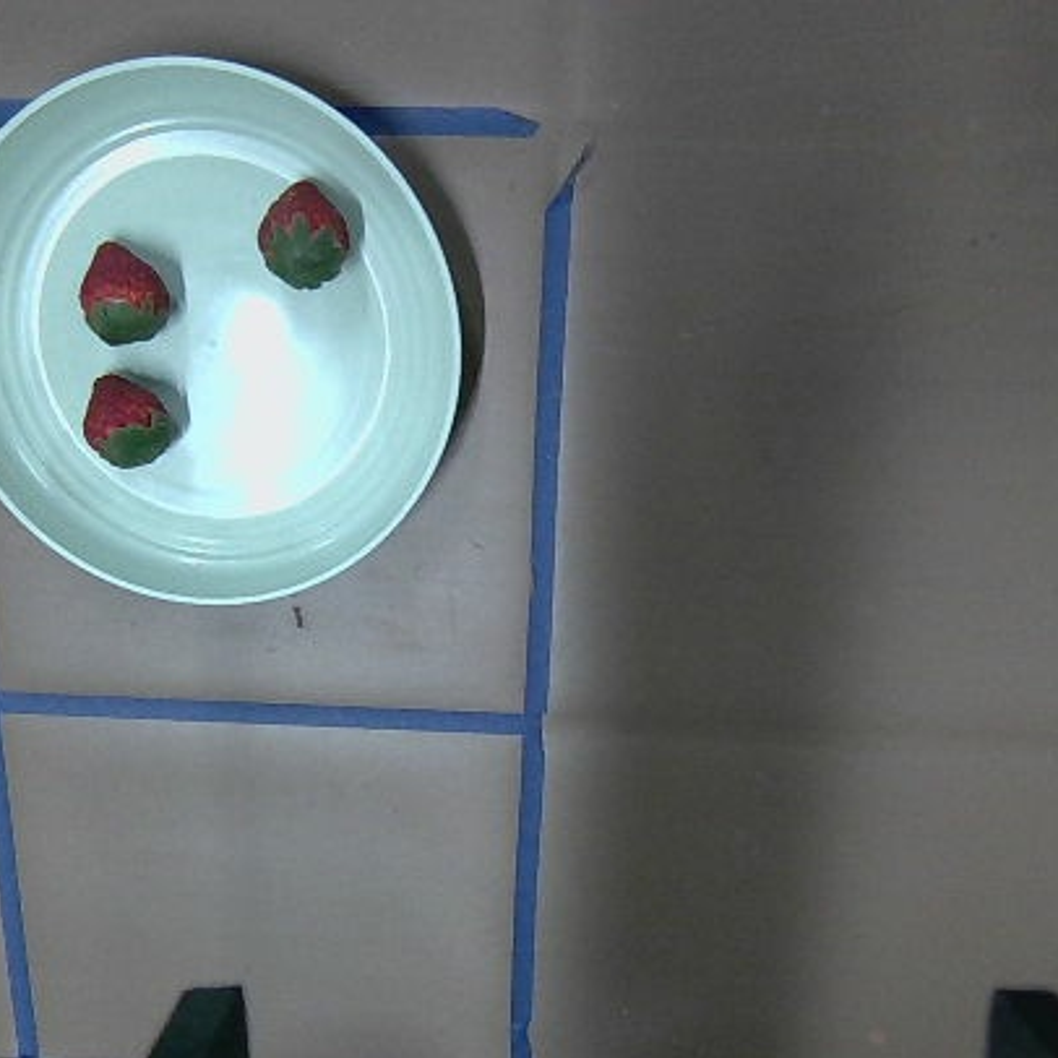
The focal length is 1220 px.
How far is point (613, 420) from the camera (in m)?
0.482
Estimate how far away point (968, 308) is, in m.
0.461
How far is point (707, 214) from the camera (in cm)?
45.3
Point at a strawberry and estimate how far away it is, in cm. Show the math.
Position in the image: (303, 233)
Edge pixels: (271, 205), (337, 272)
Size in the image = √((337 - 271)² + (272 - 205)²) = 94 px
Physical size ≈ 3.3 cm
Distance from the camera = focal length × physical size / size in the image = 1220 × 3.3 / 94 = 42.8 cm
